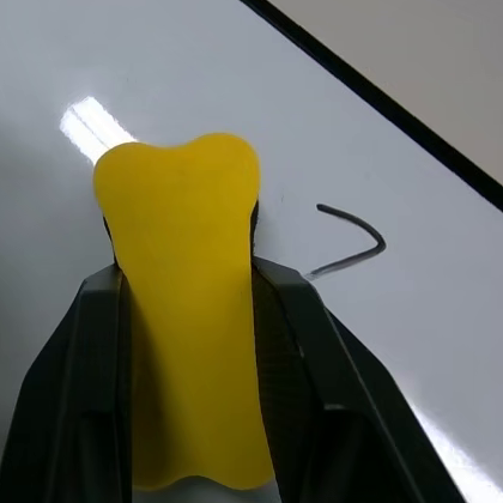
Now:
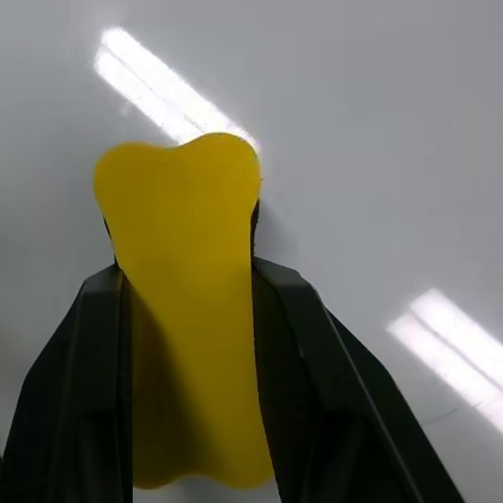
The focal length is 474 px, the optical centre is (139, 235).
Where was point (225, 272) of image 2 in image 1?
moved
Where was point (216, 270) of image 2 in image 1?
moved
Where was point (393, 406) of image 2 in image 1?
on the gripper
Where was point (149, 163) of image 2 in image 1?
moved
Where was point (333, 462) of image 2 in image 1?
on the gripper
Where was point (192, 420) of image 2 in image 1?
moved
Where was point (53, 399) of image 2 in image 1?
on the gripper
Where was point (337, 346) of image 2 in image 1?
on the gripper
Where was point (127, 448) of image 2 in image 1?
on the gripper
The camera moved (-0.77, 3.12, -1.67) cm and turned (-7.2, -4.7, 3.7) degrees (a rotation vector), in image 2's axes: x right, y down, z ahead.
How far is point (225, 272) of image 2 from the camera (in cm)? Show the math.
Match in image 1: it moved, so can't triangulate
Estimated depth ≈ 9.3 cm
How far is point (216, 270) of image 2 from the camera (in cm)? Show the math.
Match in image 1: it moved, so can't triangulate
Estimated depth ≈ 9.3 cm
